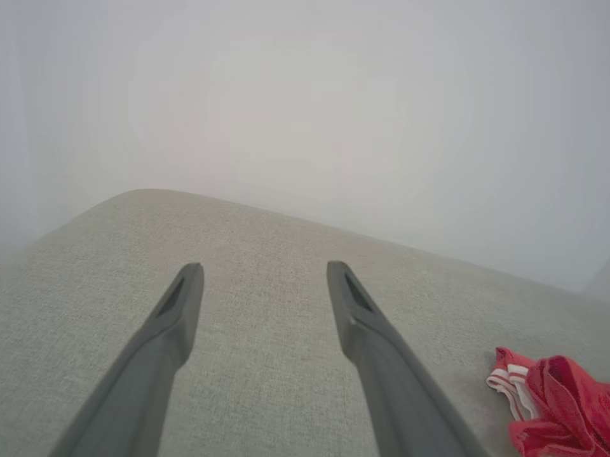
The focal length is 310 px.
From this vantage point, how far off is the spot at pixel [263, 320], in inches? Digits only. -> 11.6
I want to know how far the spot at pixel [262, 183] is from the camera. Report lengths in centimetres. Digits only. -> 68.4
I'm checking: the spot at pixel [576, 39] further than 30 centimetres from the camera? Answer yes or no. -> yes
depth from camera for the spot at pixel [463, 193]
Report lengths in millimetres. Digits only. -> 698
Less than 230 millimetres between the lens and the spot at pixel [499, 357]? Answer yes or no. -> no
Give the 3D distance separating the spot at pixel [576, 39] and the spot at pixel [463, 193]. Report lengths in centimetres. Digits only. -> 31.9
